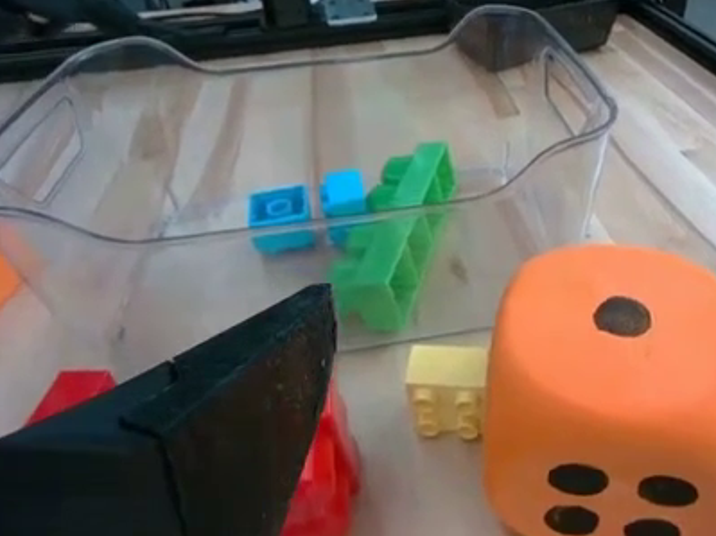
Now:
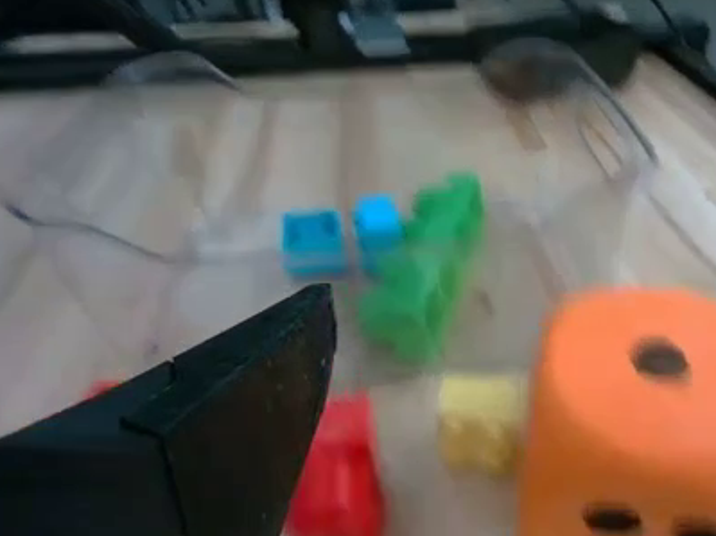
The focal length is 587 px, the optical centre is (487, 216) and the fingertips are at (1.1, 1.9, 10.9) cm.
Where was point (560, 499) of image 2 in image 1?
[525, 465]
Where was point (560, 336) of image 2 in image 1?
[520, 297]
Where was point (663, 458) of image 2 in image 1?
[626, 418]
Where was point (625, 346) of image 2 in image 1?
[588, 306]
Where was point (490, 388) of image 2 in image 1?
[461, 354]
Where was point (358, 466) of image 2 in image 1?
[323, 438]
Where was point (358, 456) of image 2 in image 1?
[323, 428]
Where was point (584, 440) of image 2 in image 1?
[545, 405]
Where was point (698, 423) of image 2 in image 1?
[664, 383]
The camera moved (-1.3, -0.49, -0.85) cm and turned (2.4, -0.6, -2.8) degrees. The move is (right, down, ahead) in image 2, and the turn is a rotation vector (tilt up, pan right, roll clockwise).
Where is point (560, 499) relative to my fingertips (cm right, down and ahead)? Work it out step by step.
Same point in image 1: (525, 465)
Lens distortion: small
Without the rotation = (525, 465) rotated by (-2.4, 0.6, 2.8) degrees = (519, 496)
Shift in x = 519 - 560 = -41 px
Pixels from centre = 519 - 487 = 32 px
Depth = (focal length × move right - pixels from centre × move ahead) / shift = (587 × (-1.3) - 32 × (-0.85)) / (-41) = (-763.1 - (-27.2)) / (-41) = -735.9 / (-41) = 17.9 cm
Right of the camera = (x - centre x) × depth / focal length = (560 - 487) × 17.9 / 587 = 2.2 cm
Down from the camera = (y - centre y) × depth / focal length = (499 - 216) × 17.9 / 587 = 8.6 cm
From the fingertips = (right, down, depth) - fingertips = (2.2, 8.6, 17.9) - (1.1, 1.9, 10.9) = (1.1, 6.7, 7.0) cm
Would the fingertips close on that exact spot? no
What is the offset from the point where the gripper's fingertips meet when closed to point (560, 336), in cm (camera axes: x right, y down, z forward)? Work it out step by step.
Same point in image 1: (520, 297)
Lens distortion: small
Without the rotation = (520, 297) rotated by (-2.4, 0.6, 2.8) degrees = (522, 324)
Shift in x = 522 - 560 = -38 px
Pixels from centre = 522 - 487 = 35 px
Depth = (focal length × move right - pixels from centre × move ahead) / shift = (587 × (-1.3) - 35 × (-0.85)) / (-38) = (-763.1 - (-29.75)) / (-38) = -733.35 / (-38) = 19.3 cm
Right of the camera = (x - centre x) × depth / focal length = (560 - 487) × 19.3 / 587 = 2.4 cm
Down from the camera = (y - centre y) × depth / focal length = (336 - 216) × 19.3 / 587 = 3.9 cm
From the fingertips = (right, down, depth) - fingertips = (2.4, 3.9, 19.3) - (1.1, 1.9, 10.9) = (1.3, 2.0, 8.4) cm
Would the fingertips close on that exact spot? no
